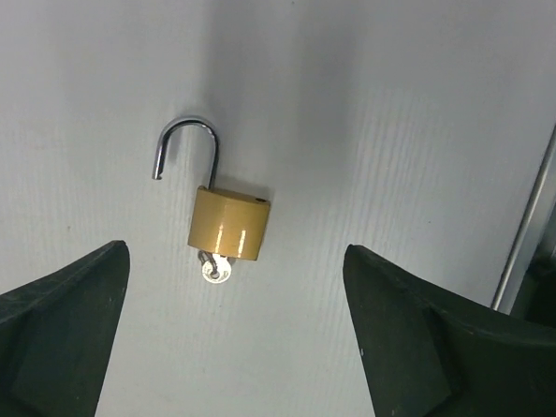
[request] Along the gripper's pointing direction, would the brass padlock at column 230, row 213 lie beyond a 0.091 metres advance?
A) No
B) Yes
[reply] A
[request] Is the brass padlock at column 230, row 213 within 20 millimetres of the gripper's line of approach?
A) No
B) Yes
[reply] A
